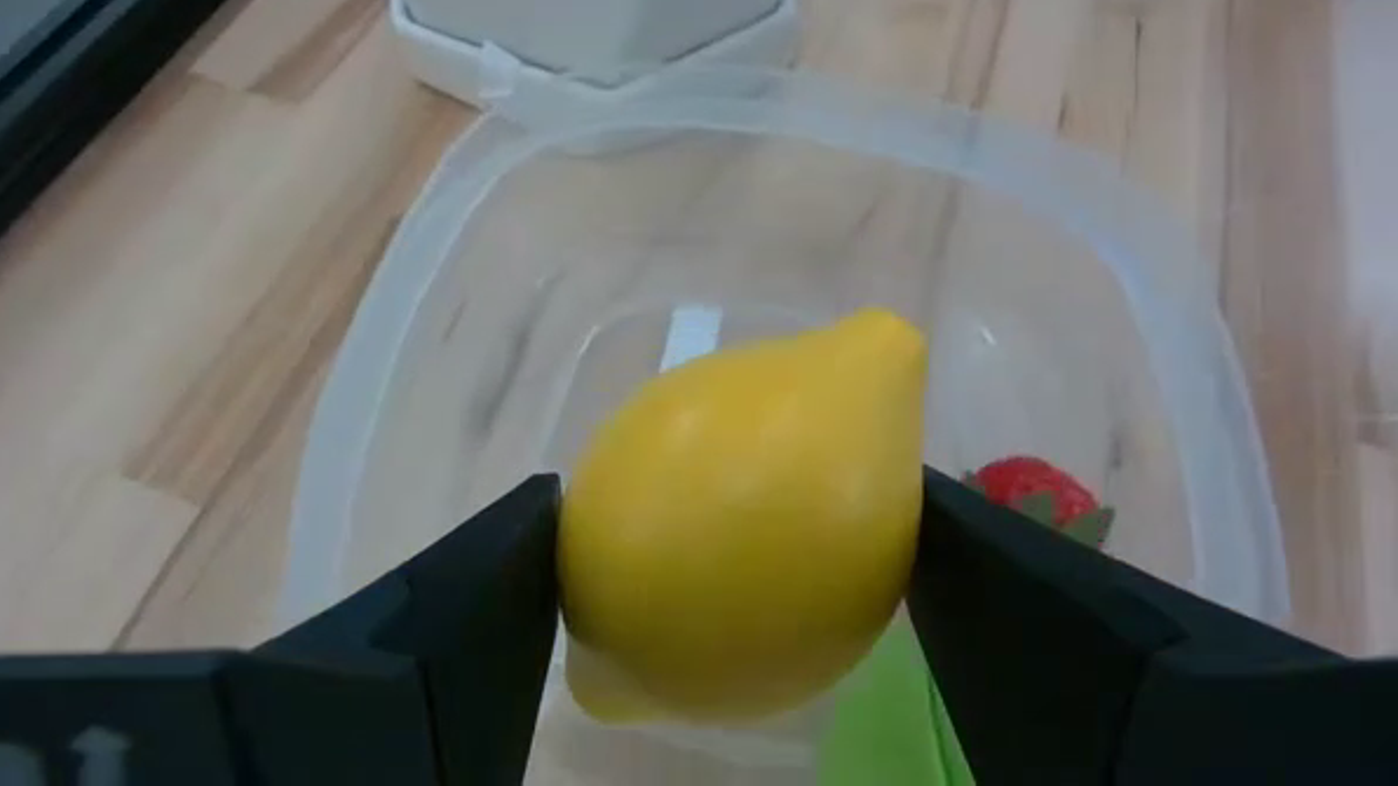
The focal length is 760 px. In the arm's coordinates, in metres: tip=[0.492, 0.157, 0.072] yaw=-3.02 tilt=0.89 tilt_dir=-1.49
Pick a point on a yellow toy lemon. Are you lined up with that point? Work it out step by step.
Yellow toy lemon: at (747, 512)
Going straight down, the gripper lands at: (724, 504)
Gap right in the picture ≈ -0.001 m
Gap up in the picture ≈ -0.012 m
Picture right, in the arm's axes = (cos(yaw), sin(yaw)) = (cos(-3.02), sin(-3.02)) = (-0.993, -0.121)
Picture up, in the arm's axes = (-sin(yaw), cos(yaw)) = (0.121, -0.993)
Move = gap right × picture right + gap up × picture up = -0.001 × (-0.993, -0.121) + (-0.012) × (0.121, -0.993) = (0.000, 0.012) m
New position = tip + move = (0.492, 0.157) + (0.000, 0.012) = (0.492, 0.169) m
Length of the move = √(0.000² + 0.012²) = 0.012 m
Lined up (within 0.02 m)? 0.012 < 0.02, so yes
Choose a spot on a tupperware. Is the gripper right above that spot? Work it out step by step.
Tupperware: at (1176, 388)
Going straight down, the gripper lands at: (724, 504)
Gap right in the picture ≈ 0.098 m
Gap up in the picture ≈ 0.036 m
Picture right, in the arm's axes = (cos(yaw), sin(yaw)) = (cos(-3.02), sin(-3.02)) = (-0.993, -0.121)
Picture up, in the arm's axes = (-sin(yaw), cos(yaw)) = (0.121, -0.993)
Move = gap right × picture right + gap up × picture up = 0.098 × (-0.993, -0.121) + 0.036 × (0.121, -0.993) = (-0.093, -0.048) m
New position = tip + move = (0.492, 0.157) + (-0.093, -0.048) = (0.399, 0.109) m
Length of the move = √((-0.093)² + (-0.048)²) = 0.105 m
Lined up (within 0.02 m)? 0.105 ≥ 0.02, so no
